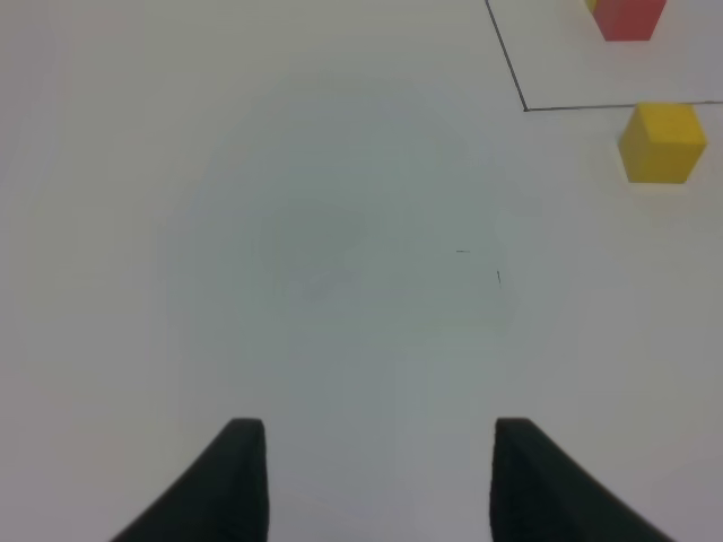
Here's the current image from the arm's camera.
Query: Which half of the frame is the better place to drop a tool that must not touch the red block near column 624, row 19, left or right?
Result: left
Query: Should a centred tool travel away from or towards the right side of the frame to grab the yellow cube near column 663, row 141?
Result: towards
Query: With y growing downward, would a filter keeping objects whose y is smaller than the y of the yellow cube near column 663, row 141 keep the red block near column 624, row 19?
Result: yes
Query: Which half of the picture would contain the red block near column 624, row 19, right or left, after a flip that keeps the top and bottom edges where they are?
Result: left
Query: Would lifting the yellow cube near column 663, row 141 straight up in the picture leave it on the right side of the image?
Result: yes
